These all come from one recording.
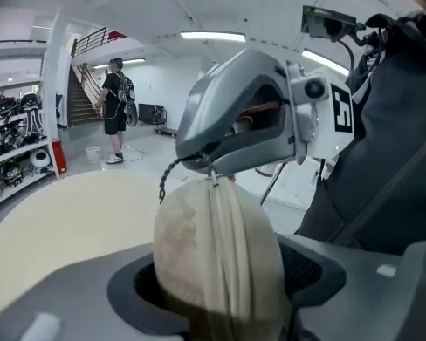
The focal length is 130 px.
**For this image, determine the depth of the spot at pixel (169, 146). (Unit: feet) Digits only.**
12.0

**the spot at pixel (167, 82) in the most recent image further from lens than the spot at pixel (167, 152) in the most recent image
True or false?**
True

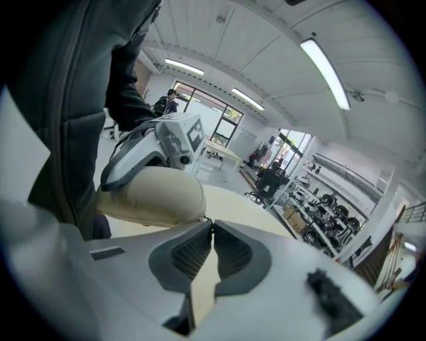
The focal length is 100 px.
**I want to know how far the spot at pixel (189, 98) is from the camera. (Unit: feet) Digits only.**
12.9

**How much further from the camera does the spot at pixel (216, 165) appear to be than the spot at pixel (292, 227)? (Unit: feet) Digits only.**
7.0

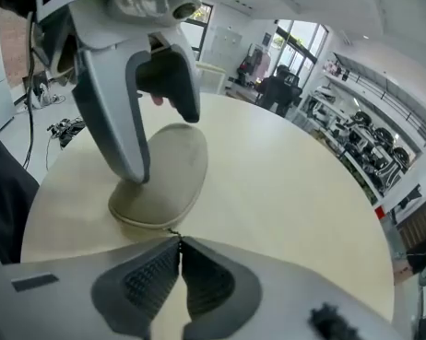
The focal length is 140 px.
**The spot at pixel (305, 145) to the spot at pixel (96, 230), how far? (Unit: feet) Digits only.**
2.2

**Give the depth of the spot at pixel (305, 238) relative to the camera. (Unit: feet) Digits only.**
0.6

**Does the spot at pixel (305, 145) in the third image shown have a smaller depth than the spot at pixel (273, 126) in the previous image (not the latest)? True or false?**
True

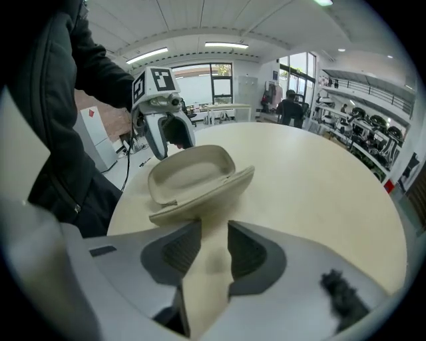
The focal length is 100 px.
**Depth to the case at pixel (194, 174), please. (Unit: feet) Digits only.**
0.6

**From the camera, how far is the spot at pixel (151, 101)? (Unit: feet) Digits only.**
0.5

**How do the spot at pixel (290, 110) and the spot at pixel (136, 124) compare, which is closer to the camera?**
spot at pixel (136, 124)

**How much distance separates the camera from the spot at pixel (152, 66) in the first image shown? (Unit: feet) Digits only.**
13.8

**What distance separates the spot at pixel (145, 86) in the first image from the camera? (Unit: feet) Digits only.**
15.0

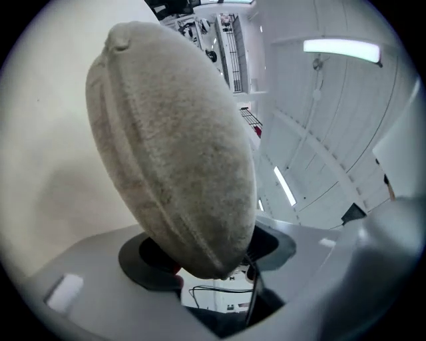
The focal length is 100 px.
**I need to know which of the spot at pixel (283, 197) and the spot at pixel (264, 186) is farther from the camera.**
spot at pixel (264, 186)

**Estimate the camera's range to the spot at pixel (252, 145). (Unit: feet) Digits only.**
18.3

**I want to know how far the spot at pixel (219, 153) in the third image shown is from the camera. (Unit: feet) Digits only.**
0.9

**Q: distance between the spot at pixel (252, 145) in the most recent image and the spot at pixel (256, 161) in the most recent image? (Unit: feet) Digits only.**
3.2

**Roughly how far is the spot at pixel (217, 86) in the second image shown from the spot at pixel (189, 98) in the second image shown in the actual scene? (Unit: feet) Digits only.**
4.5

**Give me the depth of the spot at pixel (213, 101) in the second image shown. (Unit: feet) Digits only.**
13.5

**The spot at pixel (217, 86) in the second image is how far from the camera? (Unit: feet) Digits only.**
11.6

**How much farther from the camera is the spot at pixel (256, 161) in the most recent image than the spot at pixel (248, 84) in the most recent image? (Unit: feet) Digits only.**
12.1

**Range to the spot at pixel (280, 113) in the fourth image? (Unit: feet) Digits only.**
5.6

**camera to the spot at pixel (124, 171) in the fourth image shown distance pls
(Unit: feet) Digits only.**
6.0

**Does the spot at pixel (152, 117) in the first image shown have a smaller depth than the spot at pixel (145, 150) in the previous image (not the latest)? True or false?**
False

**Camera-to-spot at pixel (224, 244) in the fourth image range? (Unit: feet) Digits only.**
0.4

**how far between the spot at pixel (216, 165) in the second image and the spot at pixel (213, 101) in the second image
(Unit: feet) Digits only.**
9.9

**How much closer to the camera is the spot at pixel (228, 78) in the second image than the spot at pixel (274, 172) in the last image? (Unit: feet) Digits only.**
3.5

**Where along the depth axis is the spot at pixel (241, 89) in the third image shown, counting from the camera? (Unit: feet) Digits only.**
14.6

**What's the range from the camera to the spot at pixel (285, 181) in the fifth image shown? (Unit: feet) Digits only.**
7.5

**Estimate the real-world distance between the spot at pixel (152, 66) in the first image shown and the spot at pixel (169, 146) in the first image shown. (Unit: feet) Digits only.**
11.8

